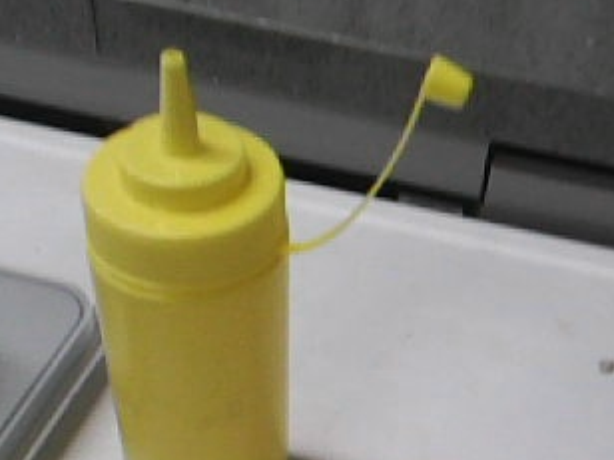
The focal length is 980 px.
Input: camera to pixel (537, 251) distance pls
(Unit: m)
Output: 0.539 metres
Input: Estimate the extra distance from the camera to pixel (469, 387) compared with the bottle seen at (190, 349). (Unit: m)
Output: 0.144 metres
Input: Which sits further from the lens, pixel (116, 381) or pixel (14, 50)?
Output: pixel (14, 50)
Input: Roughly how far is the bottle seen at (190, 349) from pixel (473, 351) in the actual scene (m)?
Output: 0.203 metres
Input: which of pixel (609, 443) and pixel (549, 188) does the camera see from farther away
Output: pixel (549, 188)
Input: Give me the depth of pixel (473, 351). (Unit: m)
Output: 0.478 metres
